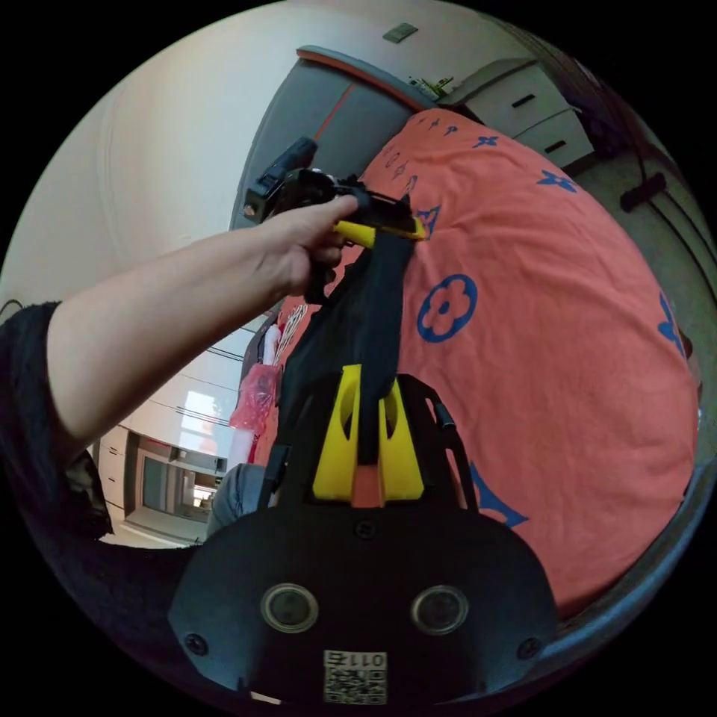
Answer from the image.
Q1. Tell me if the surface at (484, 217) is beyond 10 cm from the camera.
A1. Yes.

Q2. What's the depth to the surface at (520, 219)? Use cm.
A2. About 14.8 cm.

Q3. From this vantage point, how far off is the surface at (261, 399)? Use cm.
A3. About 104.2 cm.

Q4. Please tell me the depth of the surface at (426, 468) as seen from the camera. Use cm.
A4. About 6.5 cm.

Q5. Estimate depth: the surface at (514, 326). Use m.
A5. About 0.150 m.

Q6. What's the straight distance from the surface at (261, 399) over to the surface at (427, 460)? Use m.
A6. About 1.131 m.

